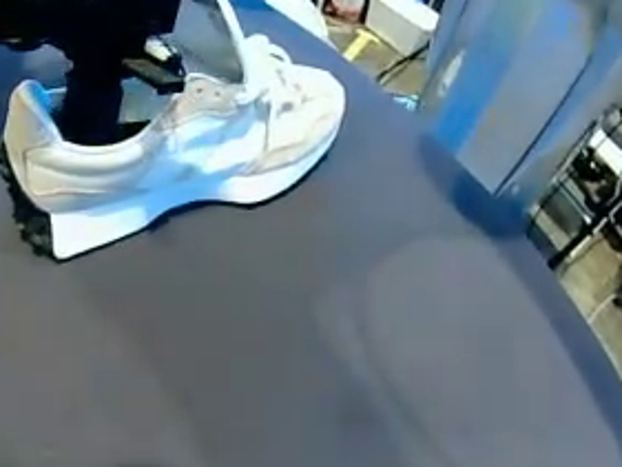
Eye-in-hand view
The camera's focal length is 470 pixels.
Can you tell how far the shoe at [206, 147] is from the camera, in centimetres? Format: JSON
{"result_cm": 31.0}
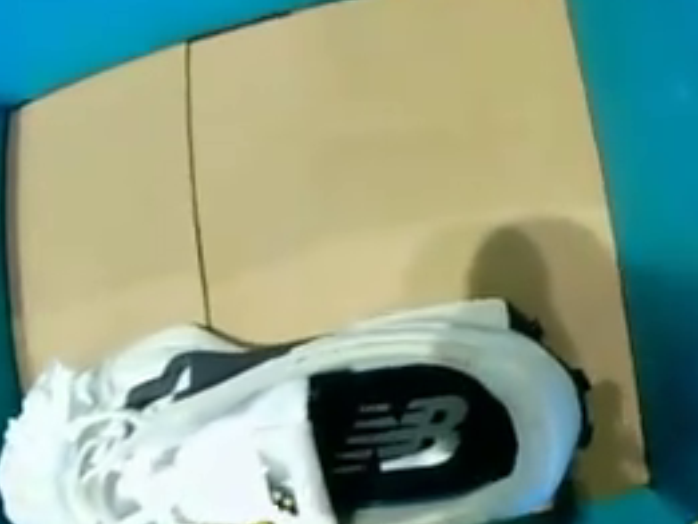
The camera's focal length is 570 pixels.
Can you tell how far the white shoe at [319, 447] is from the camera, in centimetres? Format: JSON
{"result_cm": 17.6}
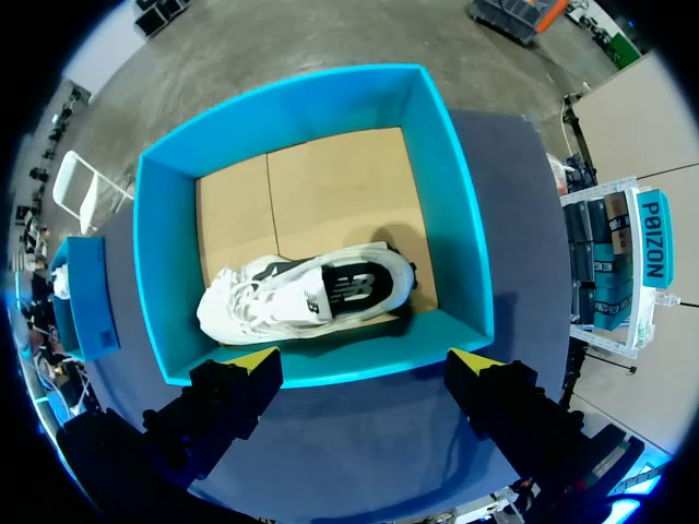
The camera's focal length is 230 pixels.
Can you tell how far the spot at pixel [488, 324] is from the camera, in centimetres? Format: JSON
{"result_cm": 18.6}
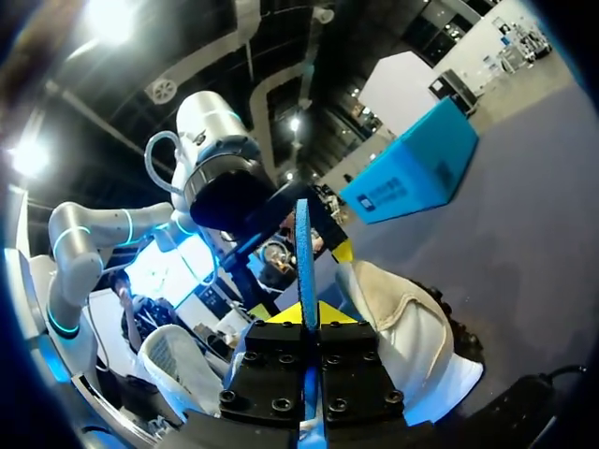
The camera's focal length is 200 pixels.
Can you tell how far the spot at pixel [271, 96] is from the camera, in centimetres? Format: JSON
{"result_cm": 542.8}
